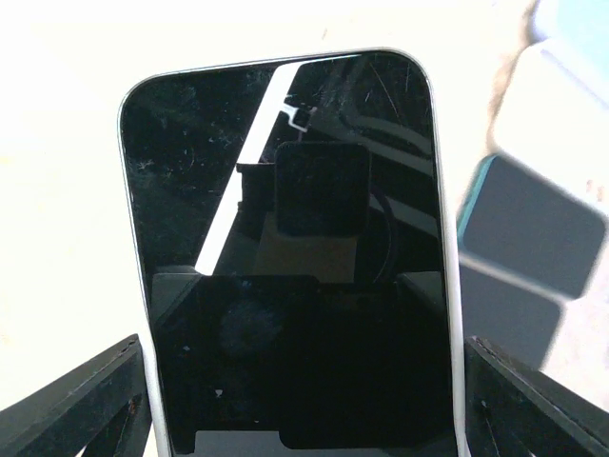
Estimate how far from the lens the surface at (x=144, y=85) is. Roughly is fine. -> Approx. 8 cm
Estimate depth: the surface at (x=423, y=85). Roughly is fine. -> Approx. 8 cm
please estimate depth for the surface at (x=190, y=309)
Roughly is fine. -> Approx. 8 cm
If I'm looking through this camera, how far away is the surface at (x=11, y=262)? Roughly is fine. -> Approx. 16 cm
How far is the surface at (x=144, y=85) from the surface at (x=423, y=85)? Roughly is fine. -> Approx. 6 cm
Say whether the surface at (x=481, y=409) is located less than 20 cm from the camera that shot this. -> Yes
